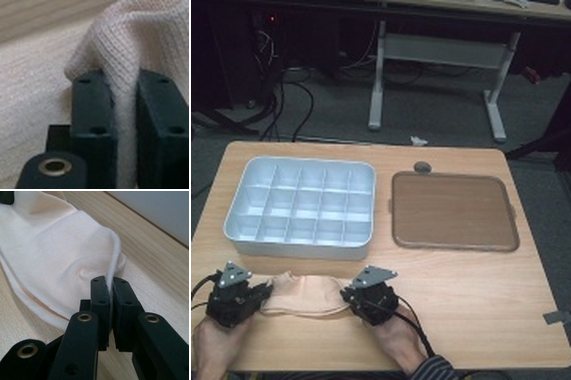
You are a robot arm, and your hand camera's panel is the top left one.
farther from lens, the spot at pixel <50, 90> or the spot at pixel <63, 144>:
spot at pixel <50, 90>
lens-to-spot at pixel <43, 112> distance (inches):
4.6
camera depth of the spot at pixel <92, 125> (inches):
3.1
distance from camera to the spot at pixel <15, 87> (inches):
4.6
the spot at pixel <92, 125>–the spot at pixel <15, 87> distance (inches):
1.8
depth of the spot at pixel <96, 92> (inches):
3.6
depth at the spot at pixel <131, 88> (inches):
3.9
